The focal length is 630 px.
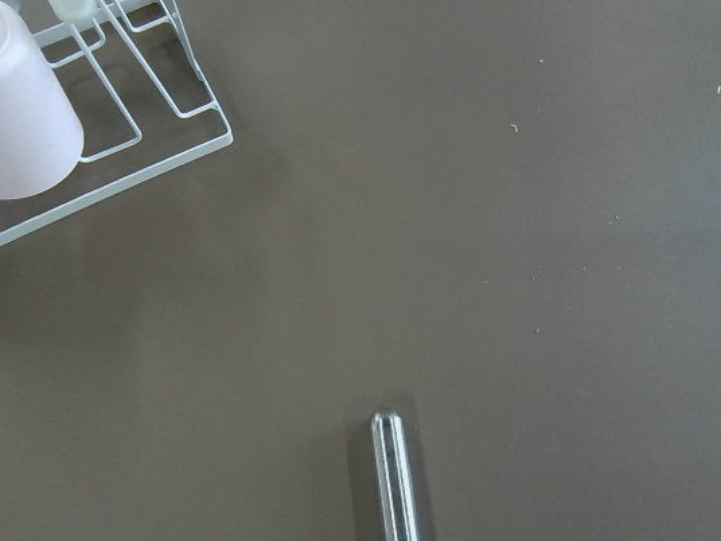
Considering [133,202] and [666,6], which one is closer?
[133,202]

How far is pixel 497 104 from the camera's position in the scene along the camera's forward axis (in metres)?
0.480

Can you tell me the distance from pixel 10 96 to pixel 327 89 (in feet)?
0.752

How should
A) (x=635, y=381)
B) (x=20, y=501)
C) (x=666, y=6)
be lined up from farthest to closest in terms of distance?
(x=666, y=6) > (x=635, y=381) > (x=20, y=501)

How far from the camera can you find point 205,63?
1.554 ft

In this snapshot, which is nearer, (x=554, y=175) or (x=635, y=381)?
(x=635, y=381)

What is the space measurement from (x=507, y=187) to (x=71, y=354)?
0.323 m

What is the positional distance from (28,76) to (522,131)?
331 millimetres

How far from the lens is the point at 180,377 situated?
413mm

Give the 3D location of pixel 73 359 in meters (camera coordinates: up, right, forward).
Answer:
(-0.058, -0.186, 0.412)

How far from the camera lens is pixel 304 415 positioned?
0.412m

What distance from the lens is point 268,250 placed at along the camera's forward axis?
0.439 meters

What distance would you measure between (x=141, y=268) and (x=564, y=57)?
360mm

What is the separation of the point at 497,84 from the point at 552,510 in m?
0.314

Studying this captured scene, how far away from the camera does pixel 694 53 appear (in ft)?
1.656

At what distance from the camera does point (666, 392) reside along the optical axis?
0.431 metres

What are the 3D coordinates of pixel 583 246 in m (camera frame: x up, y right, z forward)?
(0.017, 0.164, 0.455)

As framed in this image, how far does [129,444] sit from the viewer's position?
15.78 inches

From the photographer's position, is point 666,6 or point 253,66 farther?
point 666,6

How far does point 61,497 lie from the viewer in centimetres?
39.0

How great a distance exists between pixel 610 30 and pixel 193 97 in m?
0.336

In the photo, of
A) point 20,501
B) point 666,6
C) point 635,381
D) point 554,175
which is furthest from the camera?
point 666,6

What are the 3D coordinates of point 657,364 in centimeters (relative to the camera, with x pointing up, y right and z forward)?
(-6.6, 21.0, 43.6)
